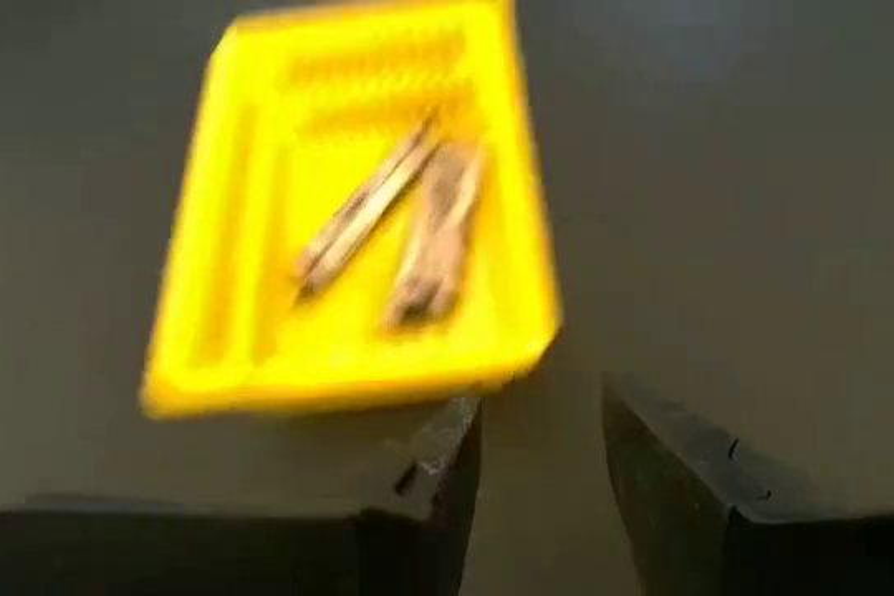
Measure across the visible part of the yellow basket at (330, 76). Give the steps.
Physical size ≈ 11.6 cm
Opposite edges: (178, 213), (539, 198)
Size in the image = √((539 - 178)² + (213 - 198)²) = 361 px
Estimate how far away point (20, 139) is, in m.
0.28
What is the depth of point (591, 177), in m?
0.23
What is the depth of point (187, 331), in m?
0.16
